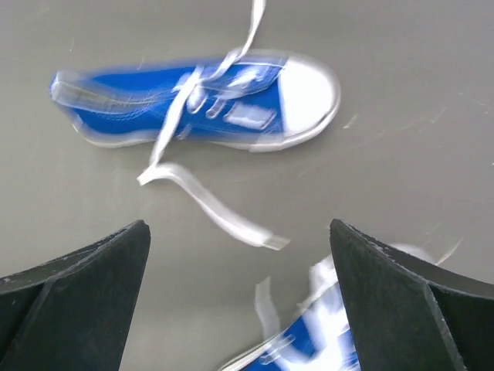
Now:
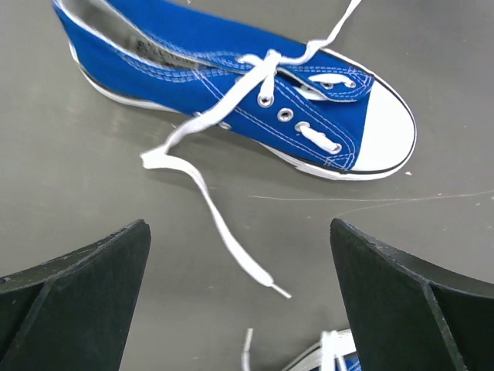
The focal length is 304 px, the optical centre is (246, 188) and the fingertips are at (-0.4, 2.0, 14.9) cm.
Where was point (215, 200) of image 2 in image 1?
[197, 192]
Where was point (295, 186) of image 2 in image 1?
[257, 165]
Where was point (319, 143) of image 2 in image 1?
[246, 125]
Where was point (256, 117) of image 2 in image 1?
[196, 123]
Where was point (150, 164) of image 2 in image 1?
[143, 182]
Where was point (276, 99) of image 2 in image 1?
[201, 106]
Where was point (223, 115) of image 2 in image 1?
[172, 130]
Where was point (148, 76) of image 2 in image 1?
[116, 120]
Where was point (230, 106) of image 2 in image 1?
[174, 122]
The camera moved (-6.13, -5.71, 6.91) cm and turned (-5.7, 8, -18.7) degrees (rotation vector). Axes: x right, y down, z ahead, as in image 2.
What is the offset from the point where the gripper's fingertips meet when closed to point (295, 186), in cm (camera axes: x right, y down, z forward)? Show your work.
In image 1: (257, 165)
Lens distortion: small
With the camera's turn undone = (257, 165) rotated by (5.7, -8, 18.7) degrees = (227, 133)
Disparity in x = 227 - 295 = -68 px
Pixels from centre = 227 - 246 = -19 px
Depth = (focal length * move right - pixels from centre * move ahead) / disparity = (304 * (-6.13) - (-19) * 6.91) / (-68) = (-1863.52 - (-131.29)) / (-68) = -1732.23 / (-68) = 25.5 cm
Right of the camera = (x - centre x) * depth / focal length = (295 - 246) * 25.5 / 304 = 4.1 cm
Down from the camera = (y - centre y) * depth / focal length = (186 - 188) * 25.5 / 304 = -0.2 cm
Offset = (right, down, depth) - fingertips = (4.1, -0.2, 25.5) - (-0.4, 2.0, 14.9) = (4.5, -2.2, 10.6) cm
Between the fingers? no
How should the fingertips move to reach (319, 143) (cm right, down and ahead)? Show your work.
In image 1: (246, 125)
Lens distortion: small
With the camera's turn undone = (246, 125) rotated by (5.7, -8, 18.7) degrees = (229, 89)
Disparity in x = 229 - 319 = -90 px
Pixels from centre = 229 - 246 = -17 px
Depth = (focal length * move right - pixels from centre * move ahead) / disparity = (304 * (-6.13) - (-17) * 6.91) / (-90) = (-1863.52 - (-117.47)) / (-90) = -1746.05 / (-90) = 19.4 cm
Right of the camera = (x - centre x) * depth / focal length = (319 - 246) * 19.4 / 304 = 4.7 cm
Down from the camera = (y - centre y) * depth / focal length = (143 - 188) * 19.4 / 304 = -2.9 cm
Offset = (right, down, depth) - fingertips = (4.7, -2.9, 19.4) - (-0.4, 2.0, 14.9) = (5.1, -4.9, 4.5) cm
Between the fingers? no
